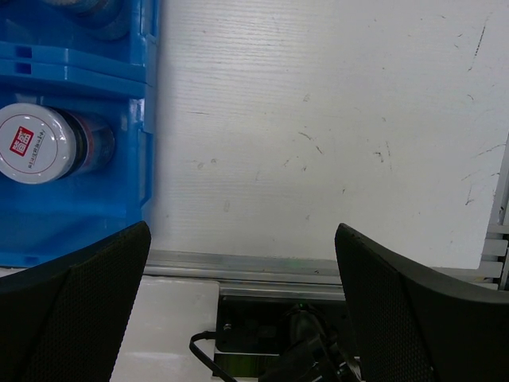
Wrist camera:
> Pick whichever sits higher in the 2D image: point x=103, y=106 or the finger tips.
Point x=103, y=106
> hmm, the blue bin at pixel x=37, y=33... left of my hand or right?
Left
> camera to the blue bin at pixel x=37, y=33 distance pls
303 mm
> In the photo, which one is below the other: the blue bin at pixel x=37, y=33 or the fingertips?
The fingertips
